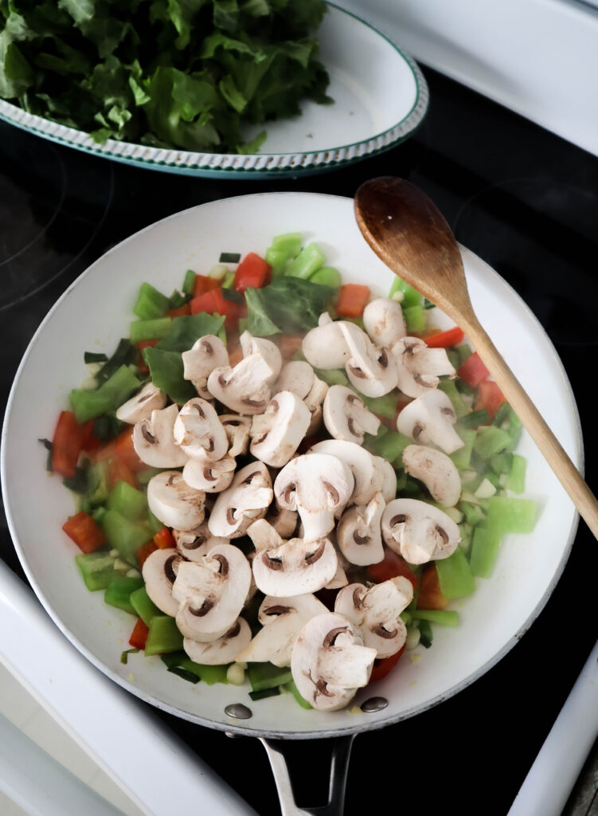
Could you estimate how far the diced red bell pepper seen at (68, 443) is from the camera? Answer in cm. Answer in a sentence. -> From the lens, the diced red bell pepper seen at (68, 443) is about 52.0 cm away.
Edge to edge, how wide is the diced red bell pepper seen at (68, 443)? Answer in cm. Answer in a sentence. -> The width of the diced red bell pepper seen at (68, 443) is 1.7 cm.
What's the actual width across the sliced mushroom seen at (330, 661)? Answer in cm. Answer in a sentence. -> The width across the sliced mushroom seen at (330, 661) works out to 3.8 cm.
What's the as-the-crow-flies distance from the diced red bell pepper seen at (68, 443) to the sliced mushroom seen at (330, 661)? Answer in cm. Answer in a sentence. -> The direct distance between the diced red bell pepper seen at (68, 443) and the sliced mushroom seen at (330, 661) works out to 18.5 cm.
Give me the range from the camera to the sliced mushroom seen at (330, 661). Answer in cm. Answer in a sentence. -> Seen from the camera, the sliced mushroom seen at (330, 661) lies at a depth of 44.9 cm.
